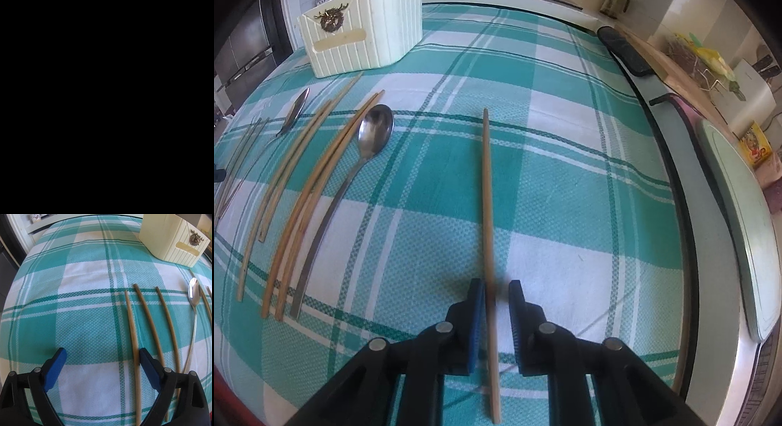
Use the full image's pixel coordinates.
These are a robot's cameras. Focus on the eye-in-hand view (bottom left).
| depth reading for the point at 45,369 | 6.7 centimeters |
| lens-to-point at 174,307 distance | 13.7 centimeters |
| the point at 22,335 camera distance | 11.5 centimeters |
